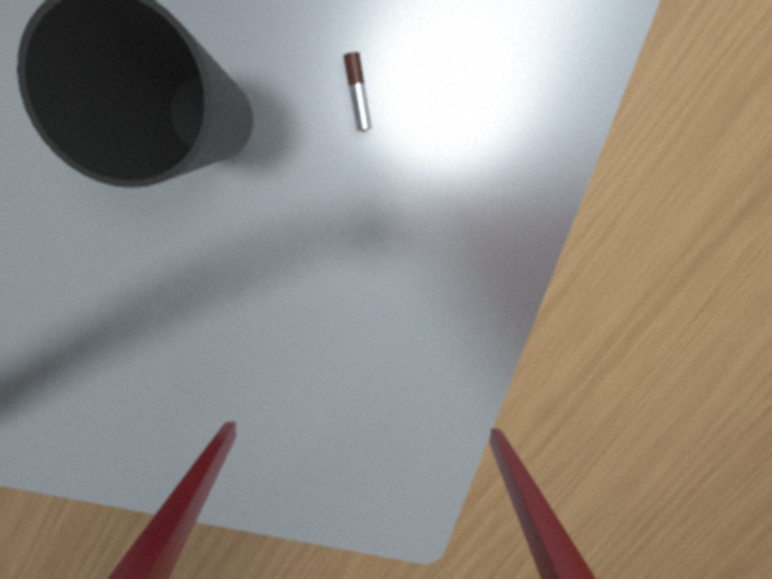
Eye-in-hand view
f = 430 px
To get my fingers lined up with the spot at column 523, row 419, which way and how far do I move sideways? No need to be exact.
Right: 12 centimetres.
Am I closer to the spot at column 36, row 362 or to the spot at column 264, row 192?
The spot at column 264, row 192.
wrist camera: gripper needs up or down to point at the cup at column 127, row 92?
Up.
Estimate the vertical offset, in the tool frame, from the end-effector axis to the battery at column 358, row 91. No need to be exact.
Up: 13 centimetres.
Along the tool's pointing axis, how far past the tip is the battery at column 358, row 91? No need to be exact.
Roughly 15 centimetres.
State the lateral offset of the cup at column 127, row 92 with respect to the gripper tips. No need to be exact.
Left: 13 centimetres.
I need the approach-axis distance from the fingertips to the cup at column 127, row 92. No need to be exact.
Roughly 12 centimetres.
